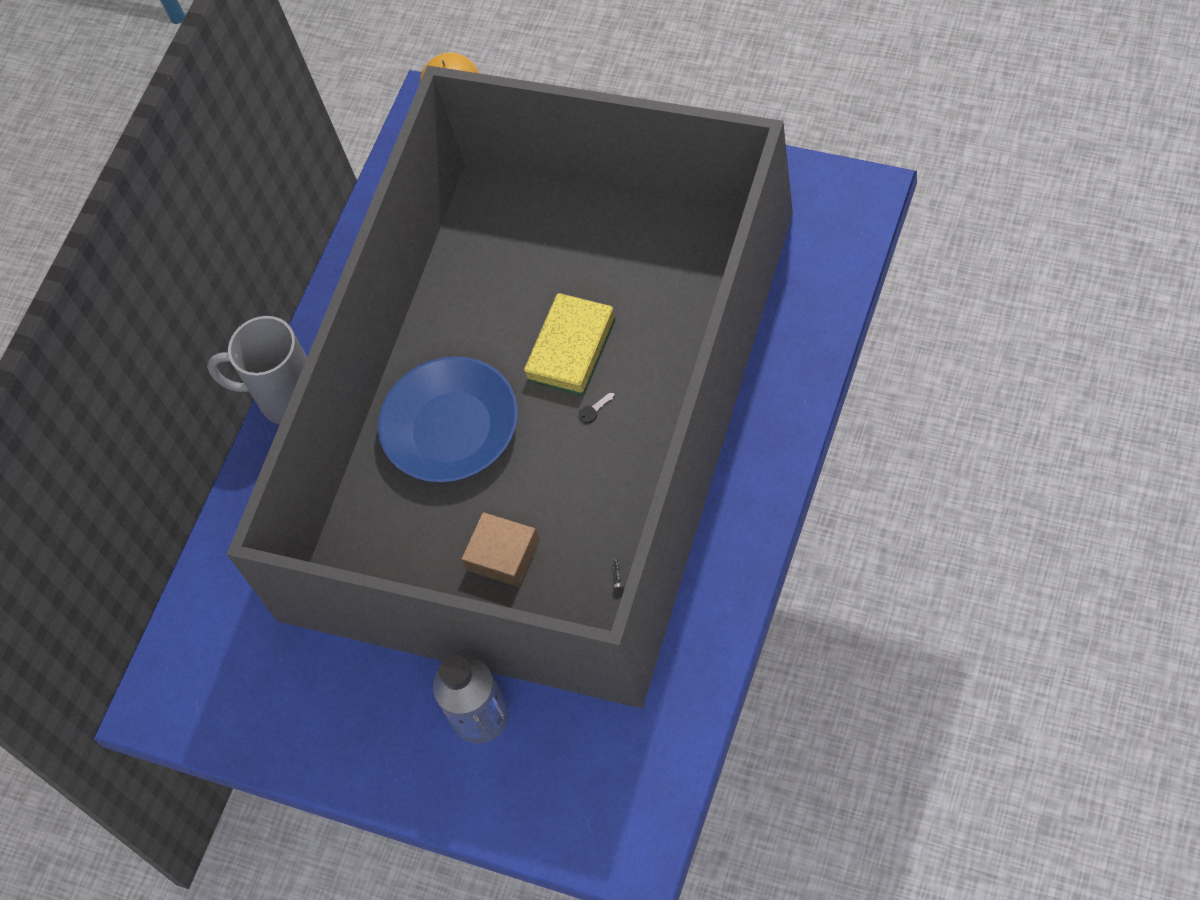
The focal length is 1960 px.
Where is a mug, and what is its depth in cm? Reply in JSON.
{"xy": [260, 356], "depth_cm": 214.4}
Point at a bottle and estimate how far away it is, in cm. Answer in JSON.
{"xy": [470, 699], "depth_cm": 186.9}
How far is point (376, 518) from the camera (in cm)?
208.3
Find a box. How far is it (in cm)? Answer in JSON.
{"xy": [500, 549], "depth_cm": 201.2}
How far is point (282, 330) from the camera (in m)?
2.105
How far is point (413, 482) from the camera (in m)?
2.097
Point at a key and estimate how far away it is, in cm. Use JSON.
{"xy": [594, 409], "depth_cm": 210.2}
